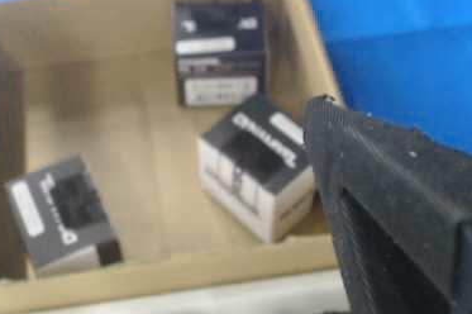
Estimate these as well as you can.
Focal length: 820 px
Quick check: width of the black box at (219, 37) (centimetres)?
approximately 5.7 cm
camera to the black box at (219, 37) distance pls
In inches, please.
approximately 20.2 in
